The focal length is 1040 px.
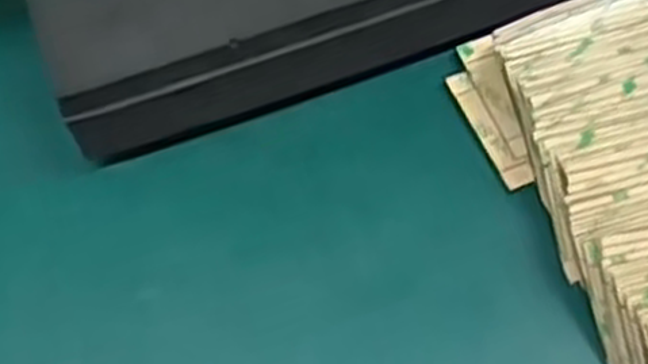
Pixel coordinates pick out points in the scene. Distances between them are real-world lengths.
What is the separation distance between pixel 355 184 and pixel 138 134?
0.06 m

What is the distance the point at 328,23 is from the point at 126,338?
102 millimetres

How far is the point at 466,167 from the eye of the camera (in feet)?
0.98

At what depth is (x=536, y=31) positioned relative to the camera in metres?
0.30

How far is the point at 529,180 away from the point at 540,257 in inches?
0.91

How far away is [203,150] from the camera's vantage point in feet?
1.00

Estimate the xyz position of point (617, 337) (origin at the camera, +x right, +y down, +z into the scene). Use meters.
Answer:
(0.076, 0.040, 0.267)

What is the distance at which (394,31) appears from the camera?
0.967 ft

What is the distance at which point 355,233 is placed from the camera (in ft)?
0.96

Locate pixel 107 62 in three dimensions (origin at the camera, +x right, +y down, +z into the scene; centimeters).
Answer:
(-5.8, -3.2, 27.9)

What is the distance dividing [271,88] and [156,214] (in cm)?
4.9

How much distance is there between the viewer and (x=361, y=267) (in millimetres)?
289

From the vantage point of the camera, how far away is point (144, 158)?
11.98 inches

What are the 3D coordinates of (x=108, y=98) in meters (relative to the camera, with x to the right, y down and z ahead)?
(-0.057, -0.022, 0.280)

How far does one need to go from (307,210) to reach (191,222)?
3.3 centimetres

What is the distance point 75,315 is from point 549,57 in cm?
15.0

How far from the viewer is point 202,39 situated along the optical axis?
0.920ft

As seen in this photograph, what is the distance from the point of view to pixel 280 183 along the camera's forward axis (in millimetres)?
301
